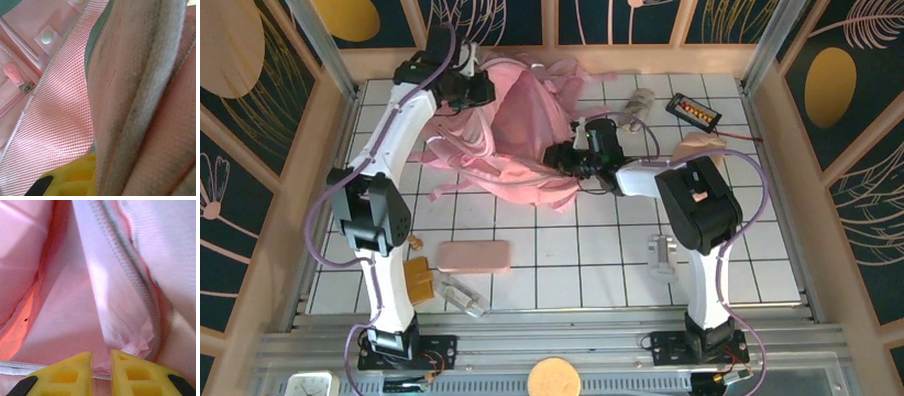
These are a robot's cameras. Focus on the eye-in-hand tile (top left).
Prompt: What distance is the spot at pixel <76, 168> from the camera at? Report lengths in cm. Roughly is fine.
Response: ~7cm.

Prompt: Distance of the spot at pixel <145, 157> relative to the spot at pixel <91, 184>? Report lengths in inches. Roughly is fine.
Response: ~1in.

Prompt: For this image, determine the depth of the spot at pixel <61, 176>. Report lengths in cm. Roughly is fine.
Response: ~6cm.

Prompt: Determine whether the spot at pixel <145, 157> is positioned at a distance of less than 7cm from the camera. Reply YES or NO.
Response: YES.

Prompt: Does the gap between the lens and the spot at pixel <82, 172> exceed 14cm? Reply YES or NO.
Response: NO.

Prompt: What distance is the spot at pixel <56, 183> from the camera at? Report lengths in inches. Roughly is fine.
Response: ~2in.

